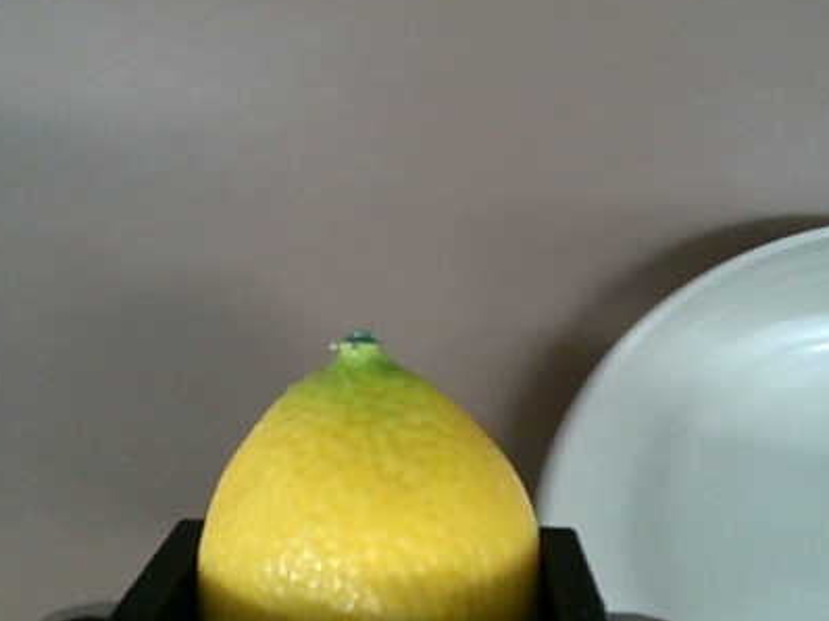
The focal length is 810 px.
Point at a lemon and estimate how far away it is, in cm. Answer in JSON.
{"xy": [367, 551], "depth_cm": 12.1}
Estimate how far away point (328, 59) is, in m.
0.25
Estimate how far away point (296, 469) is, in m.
0.13
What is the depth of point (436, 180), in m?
0.25
